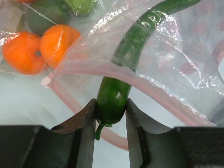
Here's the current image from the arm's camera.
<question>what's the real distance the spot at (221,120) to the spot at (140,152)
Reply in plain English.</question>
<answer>Measured in 3D, the distance from the spot at (221,120) to the spot at (140,152) is 229 mm.</answer>
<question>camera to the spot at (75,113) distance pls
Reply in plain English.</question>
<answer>The distance from the camera to the spot at (75,113) is 280 mm.</answer>
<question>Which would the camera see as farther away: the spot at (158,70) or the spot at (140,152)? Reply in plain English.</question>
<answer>Depth comparison of the spot at (158,70) and the spot at (140,152): the farther is the spot at (158,70).</answer>
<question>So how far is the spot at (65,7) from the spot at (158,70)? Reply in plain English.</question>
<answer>The distance from the spot at (65,7) to the spot at (158,70) is 199 mm.</answer>
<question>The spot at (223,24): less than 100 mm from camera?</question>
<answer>no</answer>
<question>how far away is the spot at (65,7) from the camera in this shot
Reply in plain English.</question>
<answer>From where the picture was taken, the spot at (65,7) is about 235 mm away.</answer>
